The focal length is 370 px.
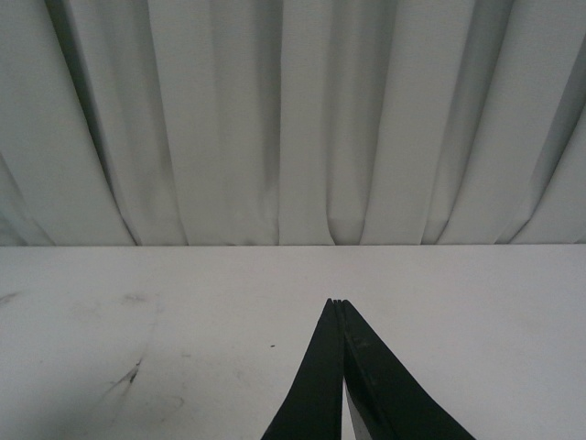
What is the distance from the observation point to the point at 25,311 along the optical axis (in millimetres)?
464

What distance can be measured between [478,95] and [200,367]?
0.449 meters

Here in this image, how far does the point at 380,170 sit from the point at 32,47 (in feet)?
1.395

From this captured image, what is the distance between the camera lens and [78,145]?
46.3cm

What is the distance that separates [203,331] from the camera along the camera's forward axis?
1.419 ft

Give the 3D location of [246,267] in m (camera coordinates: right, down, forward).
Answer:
(-0.068, 0.063, 0.537)

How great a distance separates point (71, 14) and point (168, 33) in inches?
4.04

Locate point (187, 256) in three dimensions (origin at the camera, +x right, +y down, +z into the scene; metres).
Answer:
(-0.163, 0.049, 0.561)

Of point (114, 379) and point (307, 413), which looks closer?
point (307, 413)

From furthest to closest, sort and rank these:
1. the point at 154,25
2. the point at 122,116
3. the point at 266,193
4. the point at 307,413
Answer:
the point at 266,193, the point at 122,116, the point at 154,25, the point at 307,413

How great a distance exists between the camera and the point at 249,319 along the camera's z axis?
1.472 ft

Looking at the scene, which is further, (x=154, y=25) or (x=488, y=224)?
(x=488, y=224)

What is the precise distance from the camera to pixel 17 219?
0.544 m

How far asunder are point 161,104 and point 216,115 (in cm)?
7.1

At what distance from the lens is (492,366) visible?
38.7cm

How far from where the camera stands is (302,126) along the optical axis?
432 millimetres

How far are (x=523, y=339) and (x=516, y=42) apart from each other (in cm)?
32.8

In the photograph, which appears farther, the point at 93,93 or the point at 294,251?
the point at 294,251

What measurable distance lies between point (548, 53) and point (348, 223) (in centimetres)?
30.7

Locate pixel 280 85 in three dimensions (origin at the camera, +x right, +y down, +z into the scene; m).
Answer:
(-0.015, -0.165, 0.432)

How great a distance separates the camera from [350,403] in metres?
0.082

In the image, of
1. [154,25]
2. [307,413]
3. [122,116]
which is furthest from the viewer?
[122,116]

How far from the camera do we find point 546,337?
1.377ft
